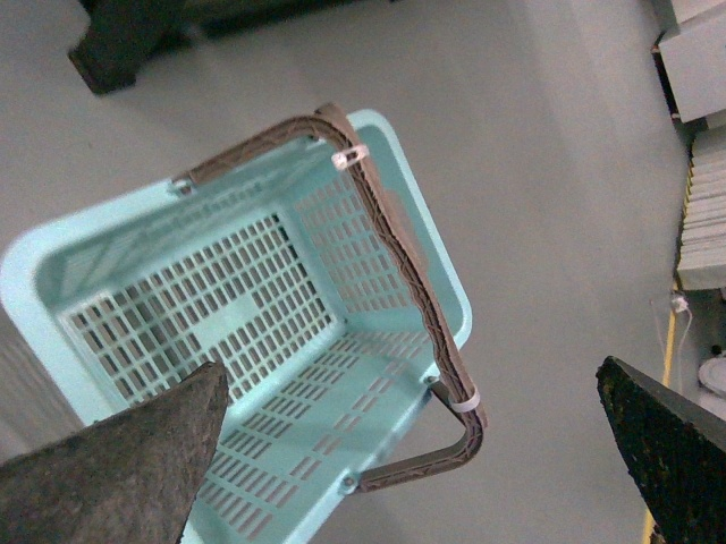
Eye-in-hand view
Q1. Order the basket at pixel (23,266) and the spot at (256,501) by distance to the camera: which is closest? Tell me briefly.
A1. The basket at pixel (23,266) is closer.

Q2. Give an estimate of the distance between the spot at (75,230) and the basket at pixel (23,266). Tell me briefly.
A2. It's about 3.5 cm.

Q3. In terms of depth, which comes first from the camera: the spot at (717,220) or the spot at (322,325)? Tell me briefly.
A3. It's the spot at (322,325).

Q4. Judging by depth only, is the spot at (226,502) nearer to the viewer than the spot at (133,343)?
A4. Yes

